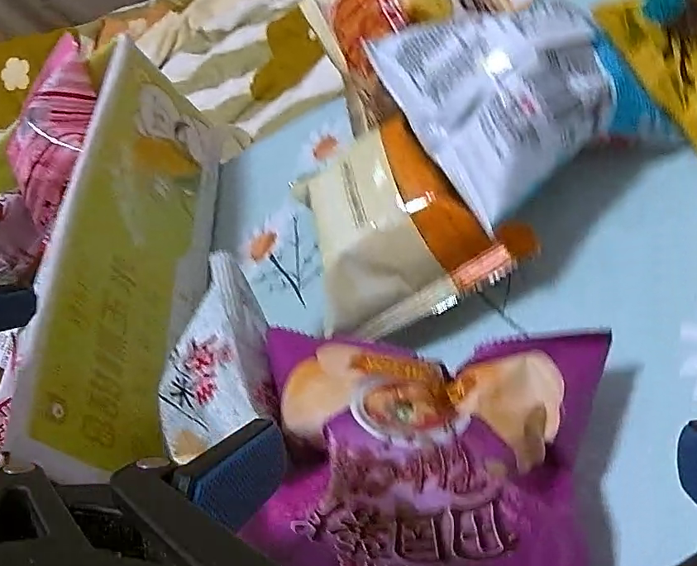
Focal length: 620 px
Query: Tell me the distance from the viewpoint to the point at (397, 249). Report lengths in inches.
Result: 10.1in
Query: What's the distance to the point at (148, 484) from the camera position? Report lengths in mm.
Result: 89mm
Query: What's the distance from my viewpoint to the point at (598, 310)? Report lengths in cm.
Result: 24.0cm
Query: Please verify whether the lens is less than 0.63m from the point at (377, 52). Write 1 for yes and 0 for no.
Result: 1
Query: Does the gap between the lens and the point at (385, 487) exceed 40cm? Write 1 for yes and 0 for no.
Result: 0
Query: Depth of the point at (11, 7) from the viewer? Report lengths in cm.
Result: 138.5cm
